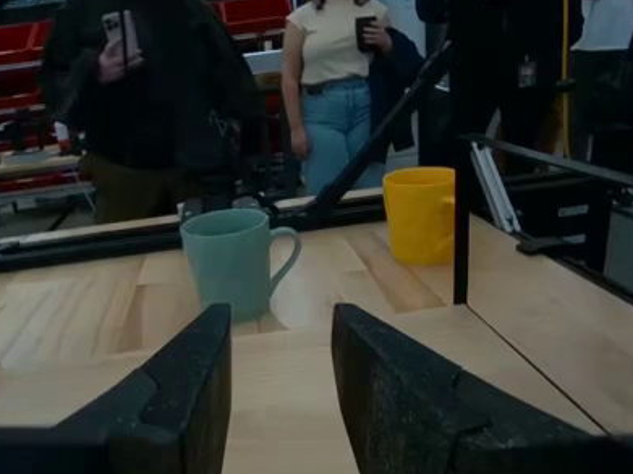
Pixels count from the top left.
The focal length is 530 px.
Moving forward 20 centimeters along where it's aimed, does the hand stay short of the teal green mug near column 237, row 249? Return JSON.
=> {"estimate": true}
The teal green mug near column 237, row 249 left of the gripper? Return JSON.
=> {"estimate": true}
